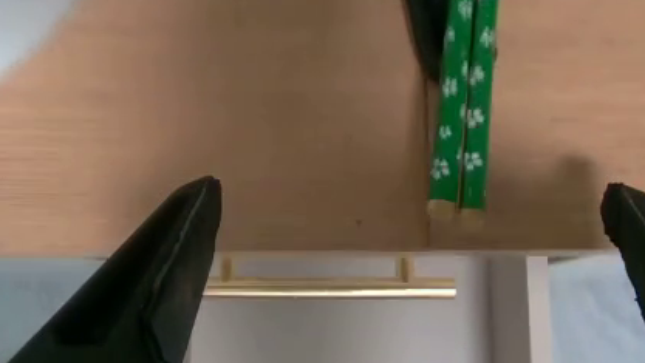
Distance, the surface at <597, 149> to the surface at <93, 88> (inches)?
6.7 in
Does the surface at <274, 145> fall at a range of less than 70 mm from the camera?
no
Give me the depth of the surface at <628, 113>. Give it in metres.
0.163 m
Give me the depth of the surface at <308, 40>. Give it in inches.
6.9 in
